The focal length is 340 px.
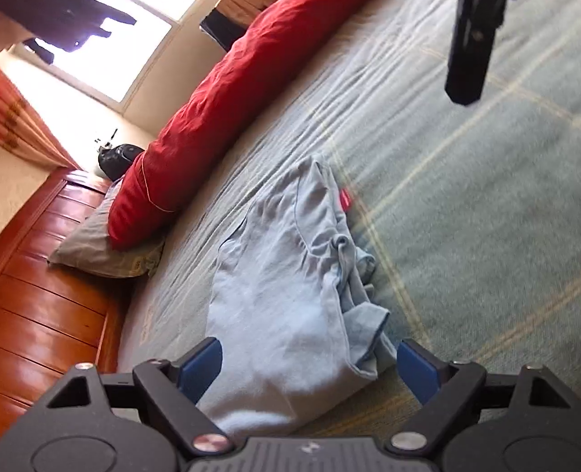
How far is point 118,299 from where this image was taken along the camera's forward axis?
93.8 cm

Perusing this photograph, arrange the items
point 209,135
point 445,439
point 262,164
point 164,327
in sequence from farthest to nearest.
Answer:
point 209,135 → point 262,164 → point 164,327 → point 445,439

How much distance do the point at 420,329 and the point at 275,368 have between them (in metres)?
0.094

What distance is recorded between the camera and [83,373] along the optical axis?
81 mm

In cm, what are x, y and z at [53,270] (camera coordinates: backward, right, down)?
(-83.4, -71.9, 8.6)

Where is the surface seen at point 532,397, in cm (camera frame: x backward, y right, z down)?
(-7.1, 7.0, 4.6)

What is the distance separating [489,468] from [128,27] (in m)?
2.918

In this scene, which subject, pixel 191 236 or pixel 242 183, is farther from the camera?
pixel 191 236

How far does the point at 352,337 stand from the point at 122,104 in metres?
2.416

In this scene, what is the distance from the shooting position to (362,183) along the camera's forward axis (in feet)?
1.024

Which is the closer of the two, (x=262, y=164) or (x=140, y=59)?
(x=262, y=164)

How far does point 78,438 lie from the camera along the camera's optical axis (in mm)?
50

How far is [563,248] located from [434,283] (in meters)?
0.083

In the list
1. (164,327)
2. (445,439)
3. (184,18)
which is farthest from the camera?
(184,18)

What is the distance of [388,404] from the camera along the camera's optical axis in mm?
163

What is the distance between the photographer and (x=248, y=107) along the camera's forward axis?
767mm

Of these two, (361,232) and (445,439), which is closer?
(445,439)

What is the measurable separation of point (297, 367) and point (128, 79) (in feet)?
9.258

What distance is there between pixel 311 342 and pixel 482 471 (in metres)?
0.160

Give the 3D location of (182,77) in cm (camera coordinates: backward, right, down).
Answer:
(-228.8, -83.4, -122.2)

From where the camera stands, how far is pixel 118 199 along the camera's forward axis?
3.047 feet

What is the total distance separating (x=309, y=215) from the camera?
308 millimetres

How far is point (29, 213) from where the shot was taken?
0.890 meters
